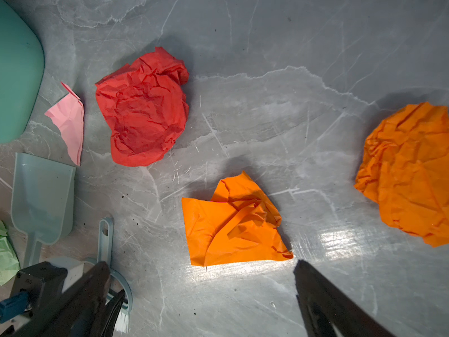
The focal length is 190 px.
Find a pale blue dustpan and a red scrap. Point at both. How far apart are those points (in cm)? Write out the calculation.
Pale blue dustpan: pixel (42, 198), depth ≈ 31.6 cm
Red scrap: pixel (146, 107), depth ≈ 20.3 cm
Gap in the image plane ≈ 23.4 cm
Depth gap = 31.6 - 20.3 = 11.3 cm
Total distance = √(gap in the image plane² + depth gap²) = √(23.4² + 11.3²) = 26.0 cm
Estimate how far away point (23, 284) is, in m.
0.16
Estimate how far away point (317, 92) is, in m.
0.17
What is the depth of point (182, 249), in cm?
23.5
